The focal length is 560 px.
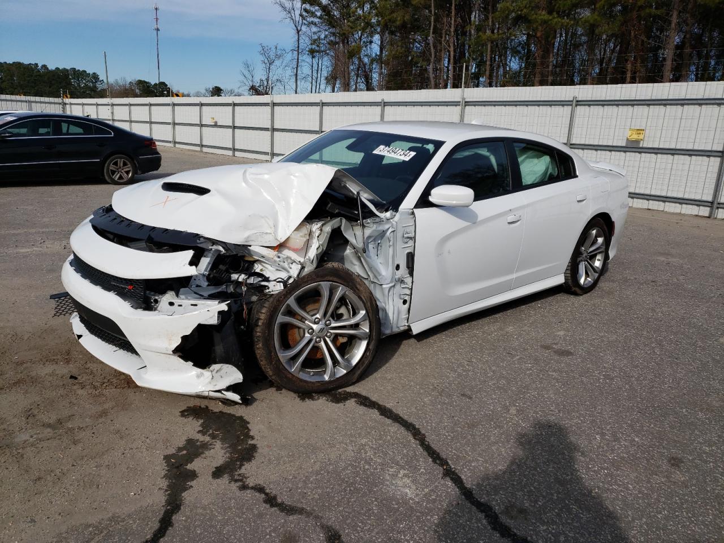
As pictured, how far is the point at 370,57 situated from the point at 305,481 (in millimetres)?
38304

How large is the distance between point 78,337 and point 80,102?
36.9m

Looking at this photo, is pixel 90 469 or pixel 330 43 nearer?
pixel 90 469

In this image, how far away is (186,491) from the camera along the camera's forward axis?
8.14ft

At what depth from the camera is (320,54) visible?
128 ft

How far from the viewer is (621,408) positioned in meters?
3.39

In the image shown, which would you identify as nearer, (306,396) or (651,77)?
(306,396)

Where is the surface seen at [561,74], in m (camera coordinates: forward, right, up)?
(29.53, 10.57, 10.40)

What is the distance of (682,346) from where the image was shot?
4402 mm

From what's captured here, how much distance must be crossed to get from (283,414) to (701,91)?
1151cm

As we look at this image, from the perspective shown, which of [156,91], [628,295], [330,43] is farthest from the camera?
[156,91]

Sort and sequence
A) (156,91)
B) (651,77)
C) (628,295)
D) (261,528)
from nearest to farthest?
(261,528) < (628,295) < (651,77) < (156,91)

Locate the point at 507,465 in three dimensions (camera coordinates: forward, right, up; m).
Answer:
(2.77, 0.72, -0.96)

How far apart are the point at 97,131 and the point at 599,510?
40.2 feet

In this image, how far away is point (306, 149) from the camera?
4.89m

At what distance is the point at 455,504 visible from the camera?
2459 mm

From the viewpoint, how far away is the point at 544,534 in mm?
2309

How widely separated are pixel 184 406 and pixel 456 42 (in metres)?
36.3

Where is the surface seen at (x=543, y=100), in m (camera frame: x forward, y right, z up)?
(13.12, 4.26, 4.02)

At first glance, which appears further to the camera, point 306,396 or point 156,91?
point 156,91

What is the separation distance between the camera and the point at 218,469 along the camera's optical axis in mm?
2650

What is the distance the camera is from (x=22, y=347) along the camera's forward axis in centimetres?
384

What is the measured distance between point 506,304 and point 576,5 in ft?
85.9
